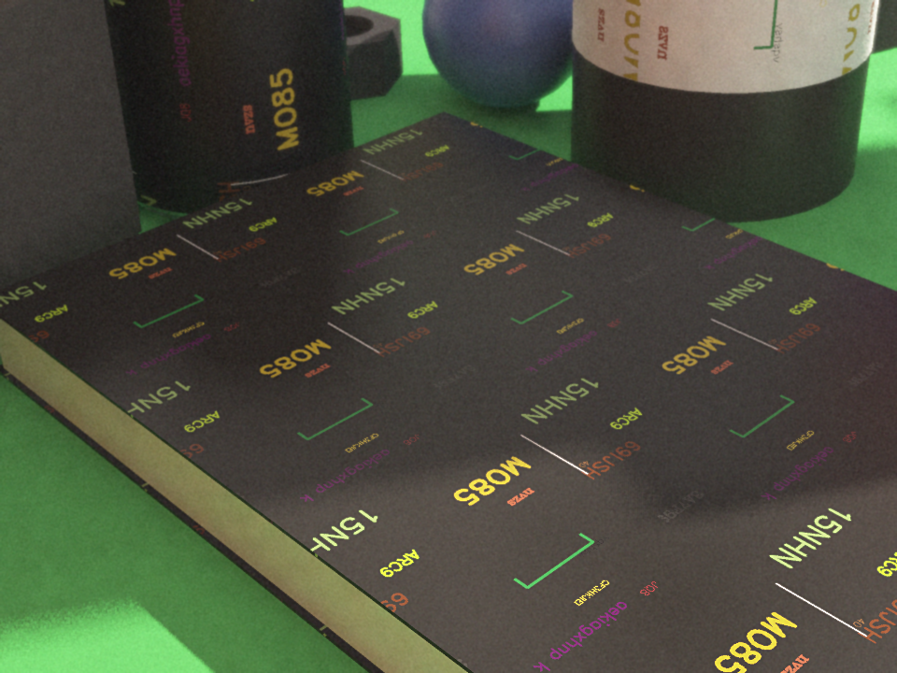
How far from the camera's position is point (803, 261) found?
0.338 m

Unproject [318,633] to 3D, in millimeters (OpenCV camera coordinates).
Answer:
(-25, 57, 265)

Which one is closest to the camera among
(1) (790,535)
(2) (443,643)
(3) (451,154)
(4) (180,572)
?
(2) (443,643)

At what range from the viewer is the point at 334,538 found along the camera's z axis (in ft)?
0.840

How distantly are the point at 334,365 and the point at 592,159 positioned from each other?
14.2cm

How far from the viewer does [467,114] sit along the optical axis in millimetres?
472

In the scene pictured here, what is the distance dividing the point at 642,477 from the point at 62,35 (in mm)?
194

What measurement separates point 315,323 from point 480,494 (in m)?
0.074

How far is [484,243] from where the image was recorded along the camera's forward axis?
0.350 metres

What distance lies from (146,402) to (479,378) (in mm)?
71

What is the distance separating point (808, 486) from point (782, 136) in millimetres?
151

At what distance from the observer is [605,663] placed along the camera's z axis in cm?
22.8

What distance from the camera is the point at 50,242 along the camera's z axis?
37.2 centimetres

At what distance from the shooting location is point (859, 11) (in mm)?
380

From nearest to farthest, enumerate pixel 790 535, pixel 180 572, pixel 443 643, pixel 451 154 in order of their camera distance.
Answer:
pixel 443 643, pixel 790 535, pixel 180 572, pixel 451 154

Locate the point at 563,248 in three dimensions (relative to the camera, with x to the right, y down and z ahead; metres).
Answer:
(0.029, -0.022, 0.347)

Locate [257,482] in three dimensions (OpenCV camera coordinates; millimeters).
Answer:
(-37, 29, 271)

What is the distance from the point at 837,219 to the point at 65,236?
0.217 meters

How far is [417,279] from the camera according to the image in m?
0.336

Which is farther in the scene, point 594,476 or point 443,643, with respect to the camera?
point 594,476

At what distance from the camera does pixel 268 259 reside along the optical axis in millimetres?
347

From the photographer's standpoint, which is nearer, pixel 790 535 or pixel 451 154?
pixel 790 535

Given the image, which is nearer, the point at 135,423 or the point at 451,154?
the point at 135,423
